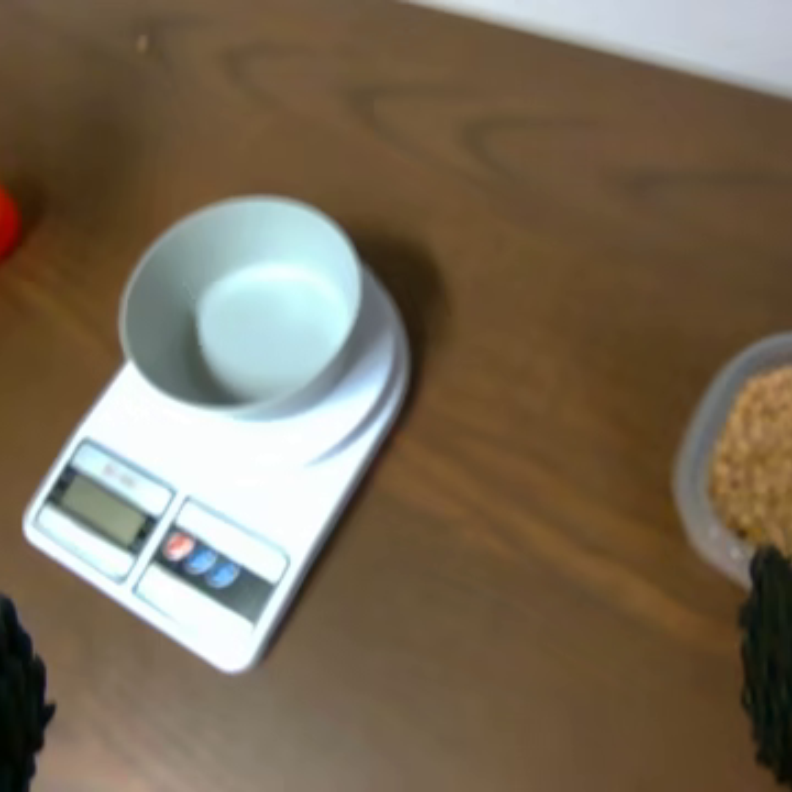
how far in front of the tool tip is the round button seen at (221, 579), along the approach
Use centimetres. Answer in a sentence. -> The remaining forward travel before the fingers are even with the round button seen at (221, 579) is 21.3 centimetres.
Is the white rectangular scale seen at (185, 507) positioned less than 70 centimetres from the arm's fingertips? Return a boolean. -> true
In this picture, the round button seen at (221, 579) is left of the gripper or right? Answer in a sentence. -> To grasp the round button seen at (221, 579), the jaws have to slide left.
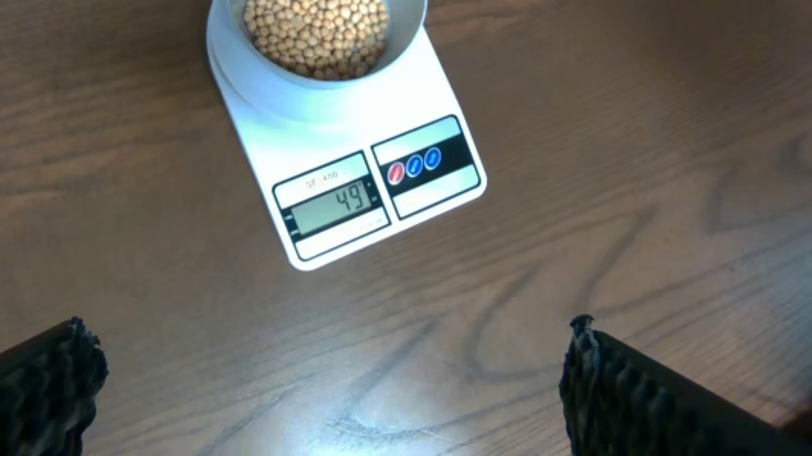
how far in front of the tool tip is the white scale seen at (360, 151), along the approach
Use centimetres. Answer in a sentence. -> The remaining forward travel before the fingers are even with the white scale seen at (360, 151) is 24.4 centimetres.
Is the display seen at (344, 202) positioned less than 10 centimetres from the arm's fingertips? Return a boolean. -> false
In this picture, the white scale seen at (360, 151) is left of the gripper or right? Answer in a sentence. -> To grasp the white scale seen at (360, 151), the jaws have to slide right.
